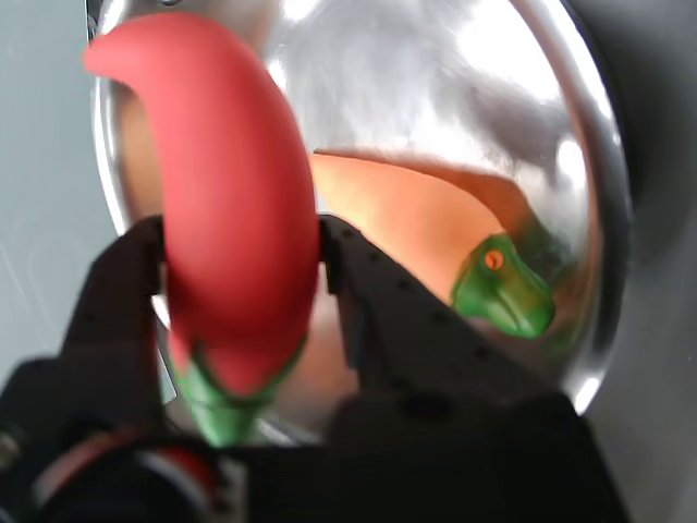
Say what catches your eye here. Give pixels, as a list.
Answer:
- chilli [223,207]

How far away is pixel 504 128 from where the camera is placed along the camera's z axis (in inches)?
6.66

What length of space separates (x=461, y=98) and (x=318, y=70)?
7.4cm

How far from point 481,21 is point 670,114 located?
0.268 ft

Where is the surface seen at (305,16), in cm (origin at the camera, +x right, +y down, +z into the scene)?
(-1.5, -11.8, 19.8)

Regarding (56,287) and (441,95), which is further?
(56,287)

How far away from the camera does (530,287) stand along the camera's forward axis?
158 millimetres

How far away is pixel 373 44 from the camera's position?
7.43 inches

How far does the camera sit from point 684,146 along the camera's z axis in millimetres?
126

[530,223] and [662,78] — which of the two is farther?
[530,223]

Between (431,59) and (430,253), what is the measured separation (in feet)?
0.27

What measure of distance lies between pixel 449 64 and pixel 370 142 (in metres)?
0.06

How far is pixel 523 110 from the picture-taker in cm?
16.1

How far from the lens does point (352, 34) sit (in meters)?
0.19

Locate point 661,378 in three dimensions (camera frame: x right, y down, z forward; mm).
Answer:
(151, 53, 167)

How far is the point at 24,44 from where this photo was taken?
1.073ft

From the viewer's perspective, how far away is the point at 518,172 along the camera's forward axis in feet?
0.56
